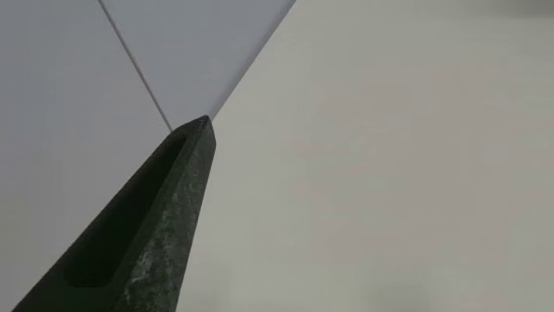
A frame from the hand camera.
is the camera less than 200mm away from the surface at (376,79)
no
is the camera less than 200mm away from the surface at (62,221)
no
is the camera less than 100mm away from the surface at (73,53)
no
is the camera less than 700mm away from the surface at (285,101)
yes
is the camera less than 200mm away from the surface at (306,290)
no
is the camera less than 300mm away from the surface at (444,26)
no
